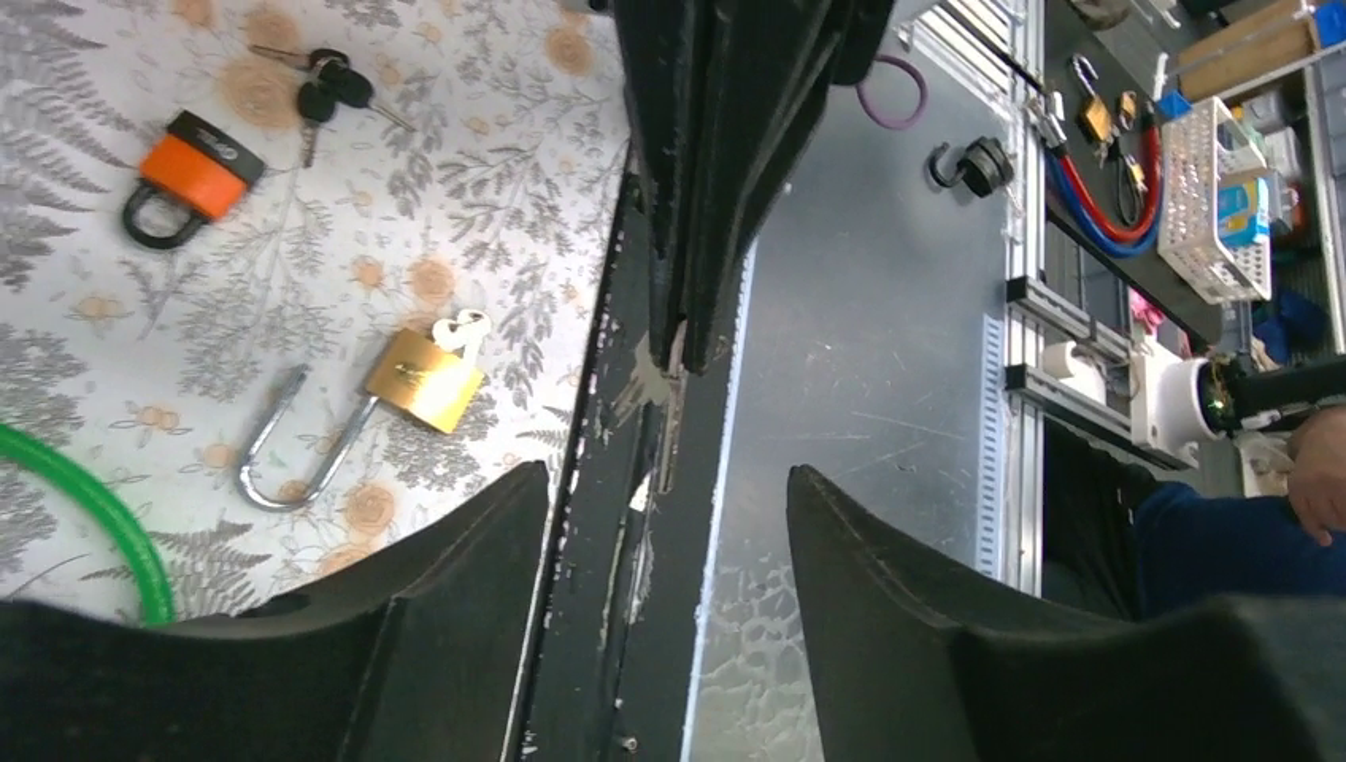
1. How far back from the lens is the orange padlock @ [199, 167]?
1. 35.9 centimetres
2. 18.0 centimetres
1. 35.9 centimetres
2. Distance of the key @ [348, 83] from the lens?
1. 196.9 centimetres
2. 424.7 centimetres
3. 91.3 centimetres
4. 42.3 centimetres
4. 42.3 centimetres
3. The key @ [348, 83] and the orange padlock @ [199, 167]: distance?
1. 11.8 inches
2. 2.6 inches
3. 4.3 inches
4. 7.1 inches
3. 4.3 inches
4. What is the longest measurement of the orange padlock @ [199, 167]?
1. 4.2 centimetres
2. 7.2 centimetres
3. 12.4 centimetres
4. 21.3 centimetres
2. 7.2 centimetres
